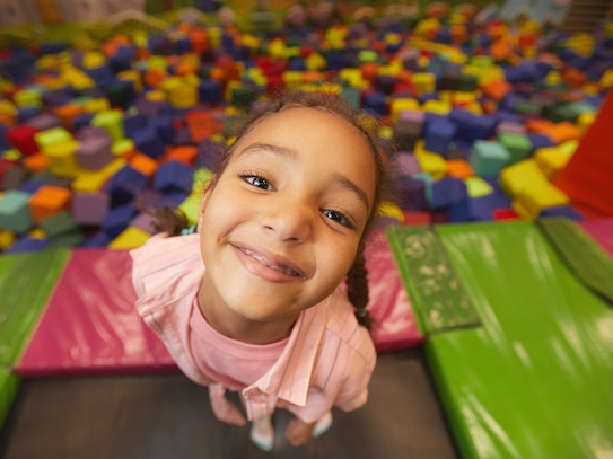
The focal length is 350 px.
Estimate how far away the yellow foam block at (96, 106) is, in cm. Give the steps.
Edges: (83, 107), (109, 103)
Actual span ≈ 21.2 cm
Span in pixels = √((109 - 83)² + (107 - 103)²) = 26 px
Distance = focal length × actual span / span in pixels = 350 × 21.2 / 26 = 285.4 cm
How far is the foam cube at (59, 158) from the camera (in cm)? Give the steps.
Edges: (68, 140), (68, 177)
Actual span ≈ 22.4 cm
Span in pixels = 177 - 140 = 37 px
Distance = focal length × actual span / span in pixels = 350 × 22.4 / 37 = 211.9 cm
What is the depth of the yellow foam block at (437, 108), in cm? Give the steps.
Edges: (423, 103), (450, 110)
Actual span ≈ 22.3 cm
Span in pixels = √((450 - 423)² + (110 - 103)²) = 28 px
Distance = focal length × actual span / span in pixels = 350 × 22.3 / 28 = 278.8 cm
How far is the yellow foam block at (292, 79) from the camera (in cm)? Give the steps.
Edges: (283, 79), (303, 79)
Actual span ≈ 17.8 cm
Span in pixels = 303 - 283 = 20 px
Distance = focal length × actual span / span in pixels = 350 × 17.8 / 20 = 311.5 cm
